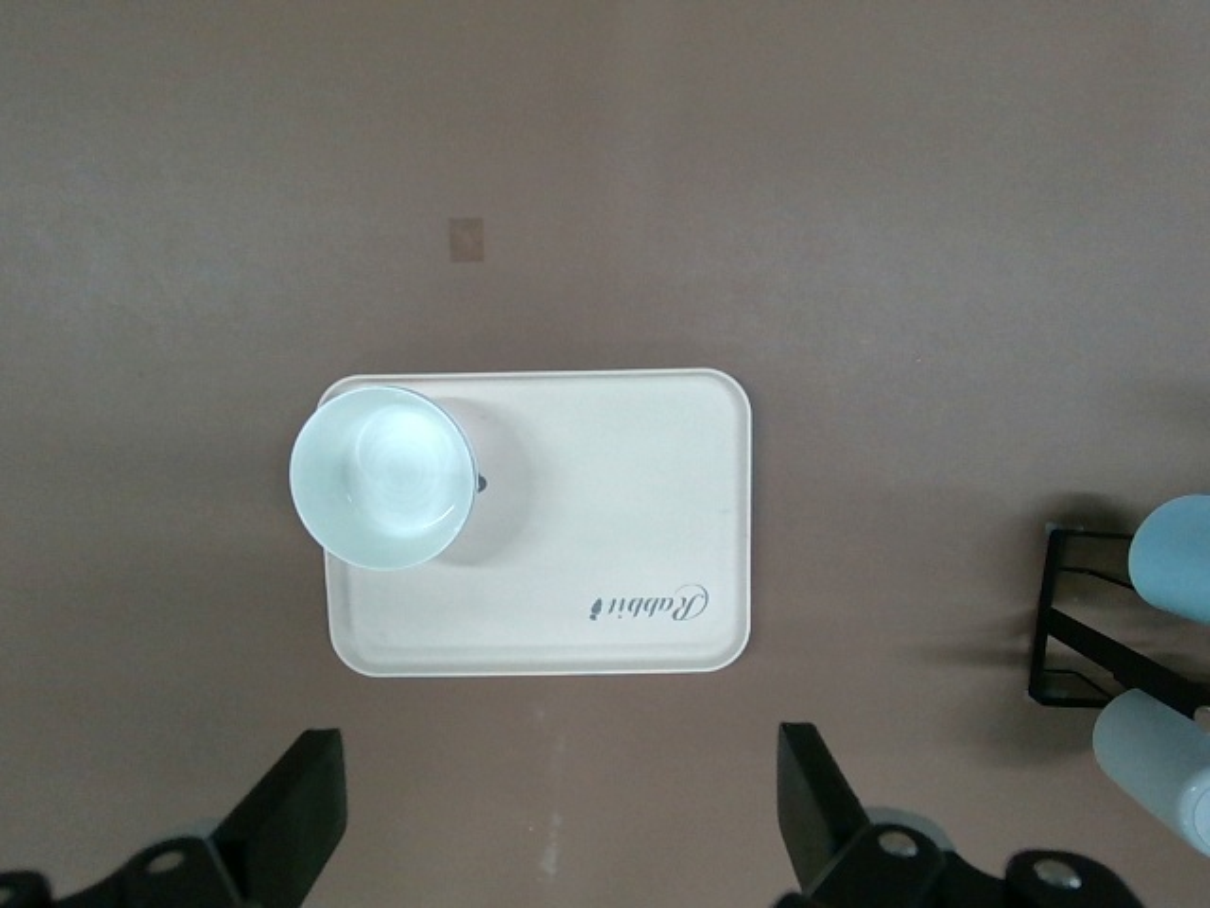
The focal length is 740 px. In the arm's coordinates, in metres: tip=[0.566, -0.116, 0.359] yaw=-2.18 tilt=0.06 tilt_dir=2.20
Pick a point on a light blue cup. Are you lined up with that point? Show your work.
Light blue cup: pixel (1169, 549)
Spot straight below the gripper: (606, 476)
Error right in the image: about 0.328 m
Error up in the image: about -0.032 m
Image right, in the arm's axes = (cos(yaw), sin(yaw)) = (cos(-2.18), sin(-2.18)) = (-0.572, -0.820)
Image up, in the arm's axes = (-sin(yaw), cos(yaw)) = (0.820, -0.572)
Move = error right * image right + error up * image up = 0.328 * (-0.572, -0.820) + (-0.032) * (0.820, -0.572) = (-0.214, -0.251) m
Goal = tip + move = (0.566, -0.116) + (-0.214, -0.251) = (0.352, -0.367) m
Distance to move = sqrt((-0.214)^2 + (-0.251)^2) = 0.330 m
Lined up (within 0.02 m)? 0.330 >= 0.02, so no
